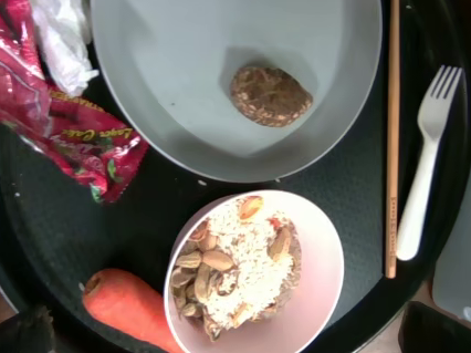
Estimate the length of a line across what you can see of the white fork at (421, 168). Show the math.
Physical span ≈ 16.1 cm
Endpoints: (399, 259), (446, 67)
Span in pixels = sqrt((446 - 399)^2 + (259 - 67)^2) = 198 px
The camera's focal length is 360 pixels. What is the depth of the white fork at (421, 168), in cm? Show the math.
Depth = focal length * physical span / span in pixels = 360 * 16.1 / 198 = 29.3 cm
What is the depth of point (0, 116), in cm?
16.0
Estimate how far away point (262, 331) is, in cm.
25.4
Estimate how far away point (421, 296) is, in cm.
34.1
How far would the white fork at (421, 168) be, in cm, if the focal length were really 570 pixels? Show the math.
Depth = focal length * physical span / span in pixels = 570 * 16.1 / 198 = 46.3 cm
